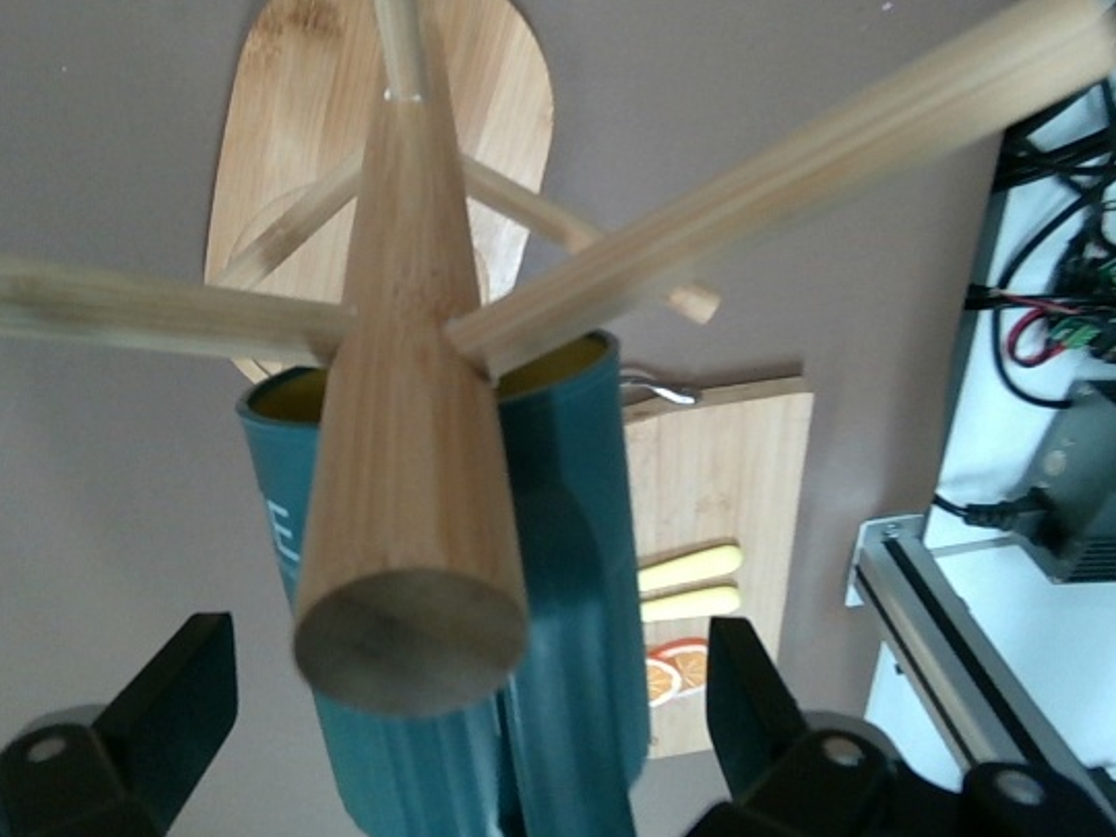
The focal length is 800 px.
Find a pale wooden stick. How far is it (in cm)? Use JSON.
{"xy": [1055, 42], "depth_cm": 6.9}
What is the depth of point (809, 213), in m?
0.085
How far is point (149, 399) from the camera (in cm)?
40.1
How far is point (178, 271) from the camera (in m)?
0.365
